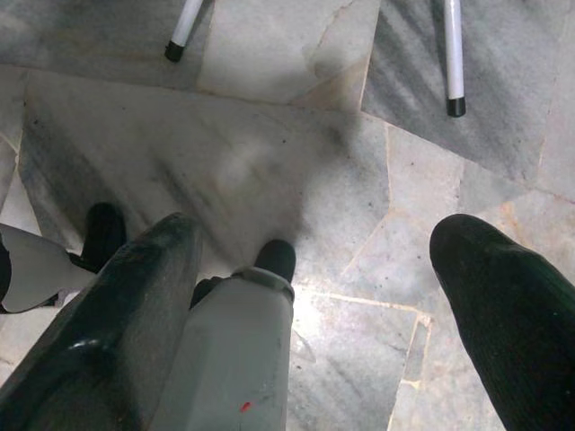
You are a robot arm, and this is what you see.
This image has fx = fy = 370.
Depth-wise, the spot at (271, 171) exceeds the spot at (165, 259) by 575 mm.
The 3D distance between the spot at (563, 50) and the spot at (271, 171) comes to 563 mm.
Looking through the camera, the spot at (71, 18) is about 675 mm away.
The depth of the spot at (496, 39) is 643 mm.
